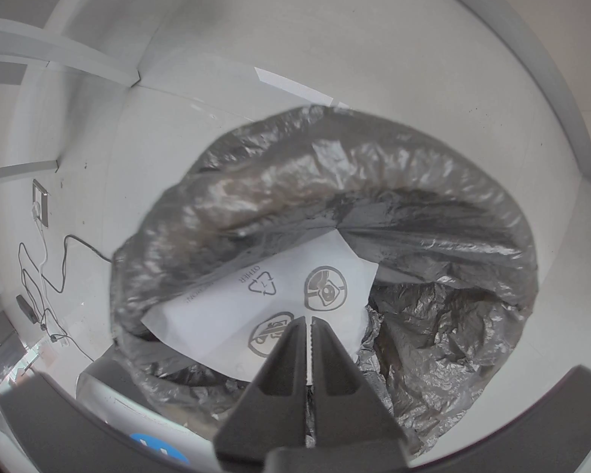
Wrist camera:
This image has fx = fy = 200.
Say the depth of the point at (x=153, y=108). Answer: Around 24 centimetres
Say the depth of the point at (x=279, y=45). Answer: Around 21 centimetres
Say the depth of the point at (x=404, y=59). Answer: Around 21 centimetres
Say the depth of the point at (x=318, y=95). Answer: Around 24 centimetres
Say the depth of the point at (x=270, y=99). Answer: Around 24 centimetres
